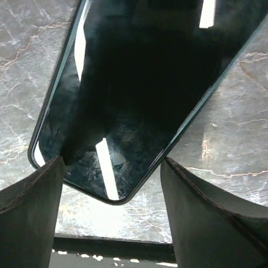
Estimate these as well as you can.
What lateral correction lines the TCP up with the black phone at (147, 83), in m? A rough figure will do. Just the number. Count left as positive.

-0.02

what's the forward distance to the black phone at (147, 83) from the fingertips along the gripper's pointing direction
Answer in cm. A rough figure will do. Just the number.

2

